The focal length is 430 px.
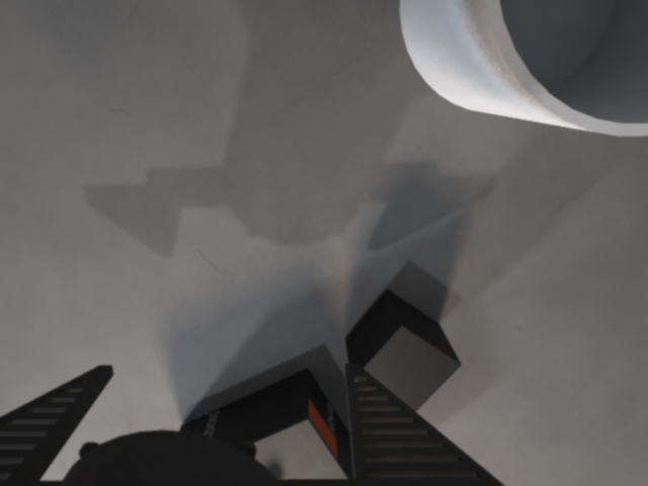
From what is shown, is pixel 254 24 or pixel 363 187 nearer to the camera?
pixel 254 24

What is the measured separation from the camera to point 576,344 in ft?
0.744

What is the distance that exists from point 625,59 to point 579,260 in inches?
3.75

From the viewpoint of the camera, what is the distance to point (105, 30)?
0.547 ft

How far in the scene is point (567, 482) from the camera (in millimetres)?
262

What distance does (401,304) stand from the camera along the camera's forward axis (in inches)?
8.04

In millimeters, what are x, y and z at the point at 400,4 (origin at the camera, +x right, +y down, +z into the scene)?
(29, -92, 166)

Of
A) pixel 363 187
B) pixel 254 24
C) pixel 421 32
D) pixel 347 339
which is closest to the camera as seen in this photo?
pixel 421 32

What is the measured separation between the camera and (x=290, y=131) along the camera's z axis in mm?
183

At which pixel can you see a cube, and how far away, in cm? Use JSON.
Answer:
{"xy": [402, 349], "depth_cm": 18.3}

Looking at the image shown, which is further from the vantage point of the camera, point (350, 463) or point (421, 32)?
point (350, 463)

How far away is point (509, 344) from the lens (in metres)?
0.225

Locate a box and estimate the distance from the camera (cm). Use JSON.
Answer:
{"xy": [286, 429], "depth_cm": 19.3}

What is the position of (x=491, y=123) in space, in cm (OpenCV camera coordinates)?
(7.2, -5.1, 18.5)

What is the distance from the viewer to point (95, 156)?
0.601 ft

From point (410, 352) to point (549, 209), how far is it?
3.67 inches

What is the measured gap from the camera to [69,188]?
188mm

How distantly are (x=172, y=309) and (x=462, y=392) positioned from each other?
15.9 cm

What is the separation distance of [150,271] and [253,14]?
12.1 centimetres
